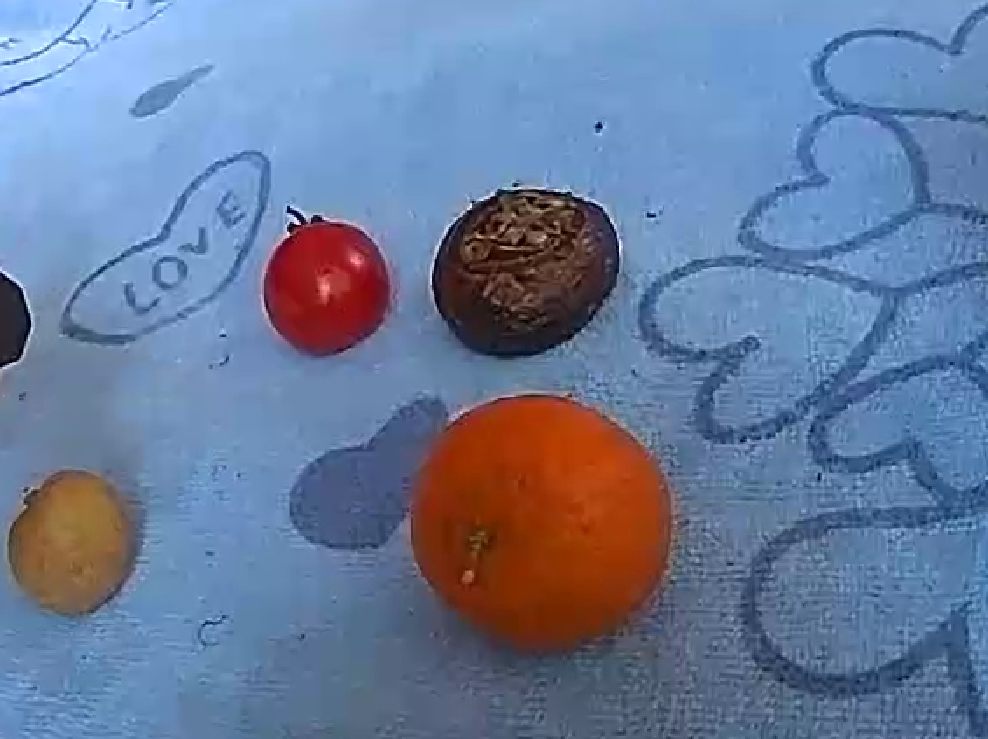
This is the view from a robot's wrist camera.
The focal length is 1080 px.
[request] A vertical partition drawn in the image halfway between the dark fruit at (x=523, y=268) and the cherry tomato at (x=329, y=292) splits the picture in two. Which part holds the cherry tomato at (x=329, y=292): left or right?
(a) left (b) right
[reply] (a)
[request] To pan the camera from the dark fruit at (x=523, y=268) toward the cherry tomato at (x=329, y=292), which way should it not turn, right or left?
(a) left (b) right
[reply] (b)
